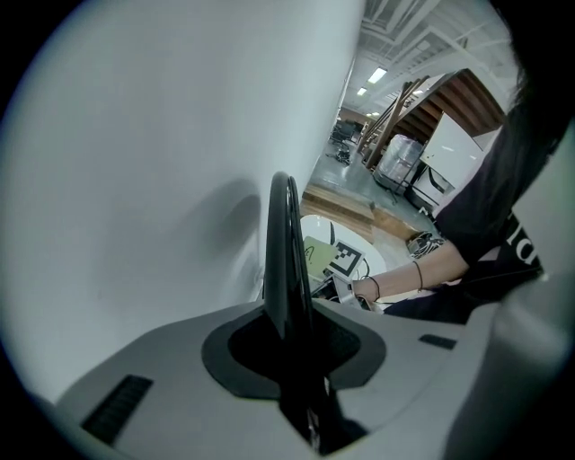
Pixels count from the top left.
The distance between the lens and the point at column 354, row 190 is 196.4 centimeters.
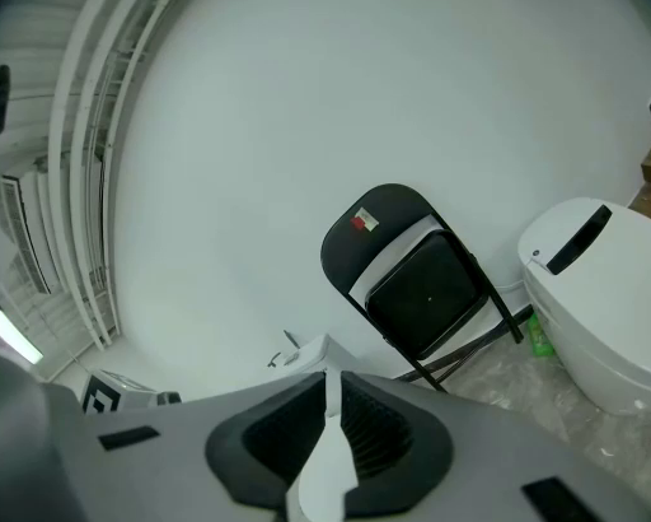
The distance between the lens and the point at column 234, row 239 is 93.3 centimeters.
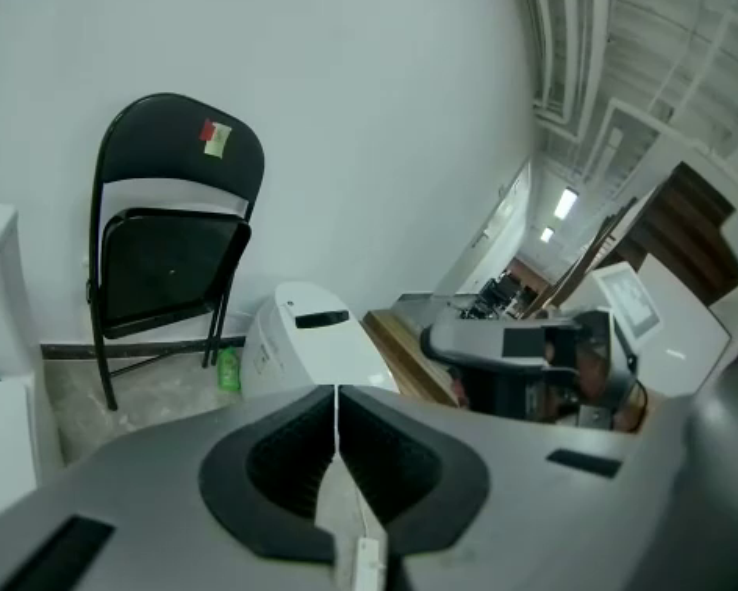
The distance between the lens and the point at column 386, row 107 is 78.2 centimeters.
